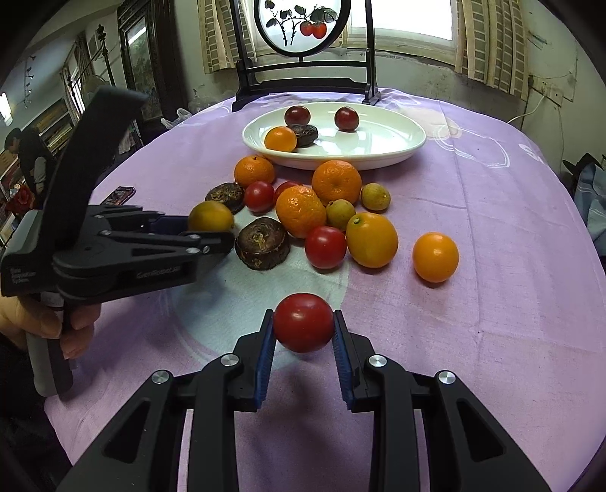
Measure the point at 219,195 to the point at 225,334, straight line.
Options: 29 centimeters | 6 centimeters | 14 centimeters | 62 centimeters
14 centimeters

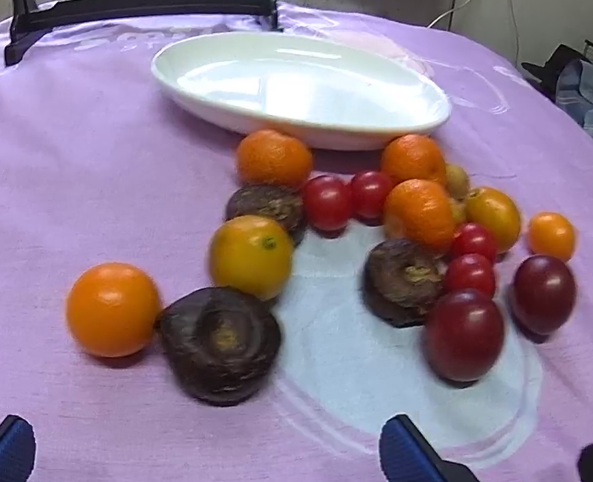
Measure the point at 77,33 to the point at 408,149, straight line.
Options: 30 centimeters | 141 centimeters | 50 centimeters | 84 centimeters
50 centimeters

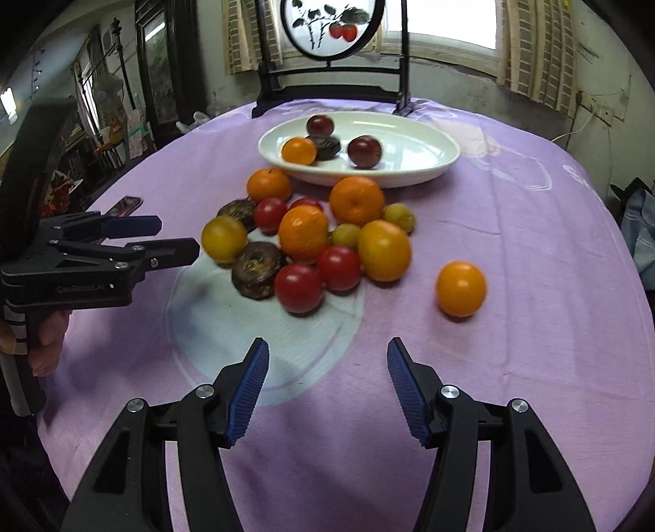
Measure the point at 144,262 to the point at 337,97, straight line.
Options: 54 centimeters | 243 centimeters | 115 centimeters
54 centimeters

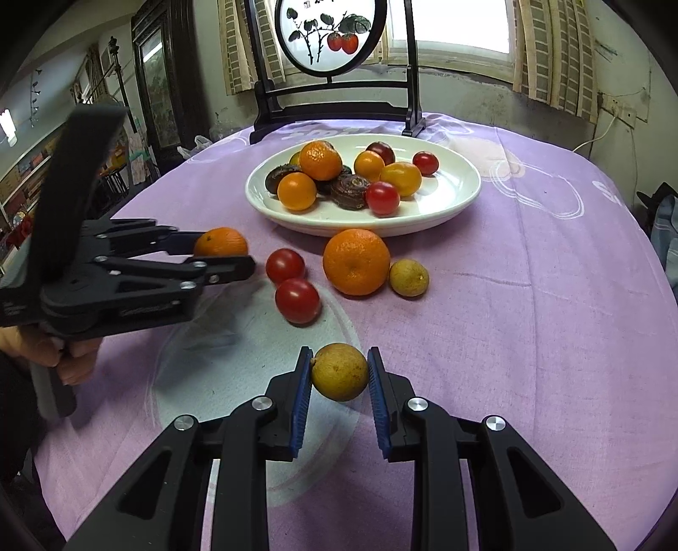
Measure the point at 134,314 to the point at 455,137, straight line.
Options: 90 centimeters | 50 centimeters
50 centimeters

